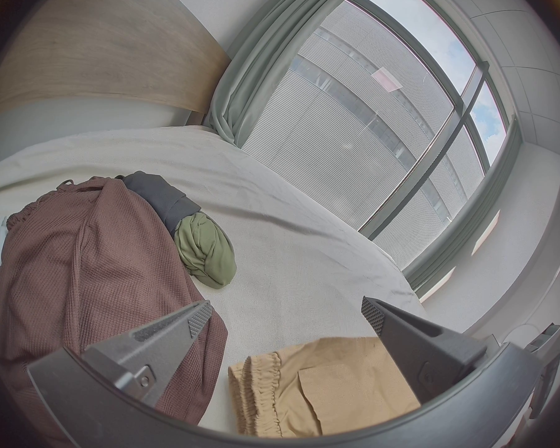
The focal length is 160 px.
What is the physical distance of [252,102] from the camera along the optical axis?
82.7 cm

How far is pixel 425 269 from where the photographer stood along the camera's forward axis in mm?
1327

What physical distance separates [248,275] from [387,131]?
143.0 centimetres

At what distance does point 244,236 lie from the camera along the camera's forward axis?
365mm

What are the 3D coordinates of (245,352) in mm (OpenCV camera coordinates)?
(-47, 172, 180)

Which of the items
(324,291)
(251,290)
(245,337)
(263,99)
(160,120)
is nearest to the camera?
(245,337)

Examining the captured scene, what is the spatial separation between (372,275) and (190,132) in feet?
3.617

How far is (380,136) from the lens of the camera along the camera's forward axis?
1041 mm

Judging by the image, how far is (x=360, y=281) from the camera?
0.537 m

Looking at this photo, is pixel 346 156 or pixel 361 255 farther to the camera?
pixel 346 156

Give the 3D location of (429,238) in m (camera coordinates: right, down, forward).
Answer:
(1.560, 0.165, 1.299)

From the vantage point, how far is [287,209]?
648 millimetres

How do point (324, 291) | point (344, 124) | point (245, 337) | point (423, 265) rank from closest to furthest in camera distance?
point (245, 337) → point (324, 291) → point (344, 124) → point (423, 265)

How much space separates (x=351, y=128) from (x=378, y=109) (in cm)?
28.5

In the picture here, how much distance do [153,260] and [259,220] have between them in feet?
1.023

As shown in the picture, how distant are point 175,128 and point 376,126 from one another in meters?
1.340

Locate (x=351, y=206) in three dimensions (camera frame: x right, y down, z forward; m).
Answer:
(0.622, -0.151, 1.327)

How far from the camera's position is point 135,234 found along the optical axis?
15.6cm

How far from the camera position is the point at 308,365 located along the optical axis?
0.640 feet

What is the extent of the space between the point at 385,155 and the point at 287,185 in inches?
34.58

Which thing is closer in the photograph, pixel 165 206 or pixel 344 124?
pixel 165 206

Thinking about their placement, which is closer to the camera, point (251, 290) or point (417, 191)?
point (251, 290)

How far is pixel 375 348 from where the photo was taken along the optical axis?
272 millimetres
